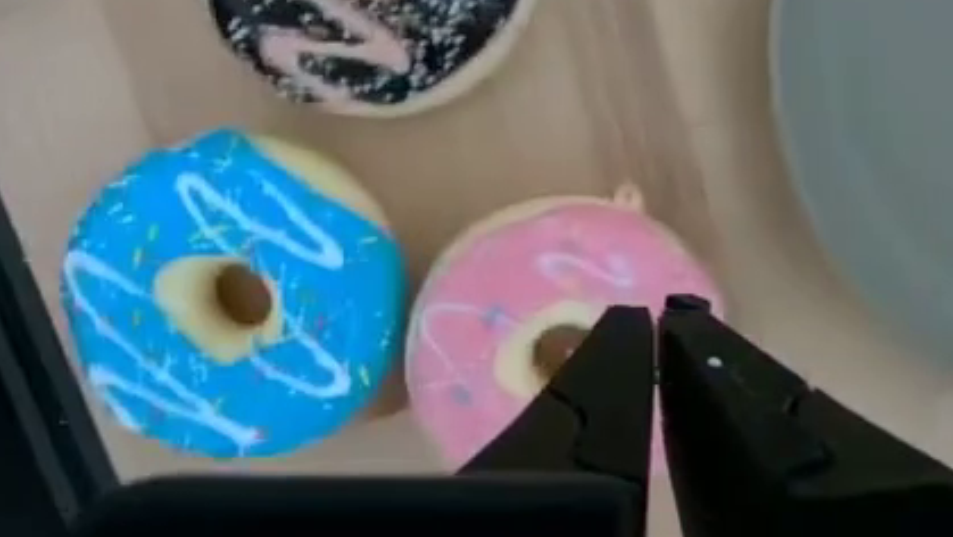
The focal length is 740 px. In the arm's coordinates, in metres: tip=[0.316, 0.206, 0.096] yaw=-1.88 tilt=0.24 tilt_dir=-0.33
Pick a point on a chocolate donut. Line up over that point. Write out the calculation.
Chocolate donut: at (367, 46)
Going straight down, the gripper lands at: (622, 236)
Offset right in the picture ≈ -0.060 m
Offset up in the picture ≈ 0.046 m
Picture right, in the arm's axes = (cos(yaw), sin(yaw)) = (cos(-1.88), sin(-1.88)) = (-0.304, -0.953)
Picture up, in the arm's axes = (-sin(yaw), cos(yaw)) = (0.953, -0.304)
Move = offset right * picture right + offset up * picture up = -0.060 * (-0.304, -0.953) + 0.046 * (0.953, -0.304) = (0.062, 0.043) m
Target = tip + move = (0.316, 0.206) + (0.062, 0.043) = (0.378, 0.249) m
Distance to move = sqrt(0.062^2 + 0.043^2) = 0.075 m
Already lined up (within 0.02 m)? 0.075 >= 0.02, so no
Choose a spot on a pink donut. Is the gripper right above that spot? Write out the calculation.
Pink donut: at (565, 258)
Going straight down, the gripper lands at: (622, 236)
Offset right in the picture ≈ -0.014 m
Offset up in the picture ≈ -0.005 m
Picture right, in the arm's axes = (cos(yaw), sin(yaw)) = (cos(-1.88), sin(-1.88)) = (-0.304, -0.953)
Picture up, in the arm's axes = (-sin(yaw), cos(yaw)) = (0.953, -0.304)
Move = offset right * picture right + offset up * picture up = -0.014 * (-0.304, -0.953) + (-0.005) * (0.953, -0.304) = (-0.001, 0.015) m
Target = tip + move = (0.316, 0.206) + (-0.001, 0.015) = (0.315, 0.221) m
Distance to move = sqrt((-0.001)^2 + 0.015^2) = 0.015 m
Lined up (within 0.02 m)? 0.015 < 0.02, so yes
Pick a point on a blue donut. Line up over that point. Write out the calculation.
Blue donut: at (210, 203)
Going straight down, the gripper lands at: (622, 236)
Offset right in the picture ≈ -0.099 m
Offset up in the picture ≈ 0.009 m
Picture right, in the arm's axes = (cos(yaw), sin(yaw)) = (cos(-1.88), sin(-1.88)) = (-0.304, -0.953)
Picture up, in the arm's axes = (-sin(yaw), cos(yaw)) = (0.953, -0.304)
Move = offset right * picture right + offset up * picture up = -0.099 * (-0.304, -0.953) + 0.009 * (0.953, -0.304) = (0.039, 0.092) m
Target = tip + move = (0.316, 0.206) + (0.039, 0.092) = (0.355, 0.298) m
Distance to move = sqrt(0.039^2 + 0.092^2) = 0.100 m
Already lined up (within 0.02 m)? 0.100 >= 0.02, so no
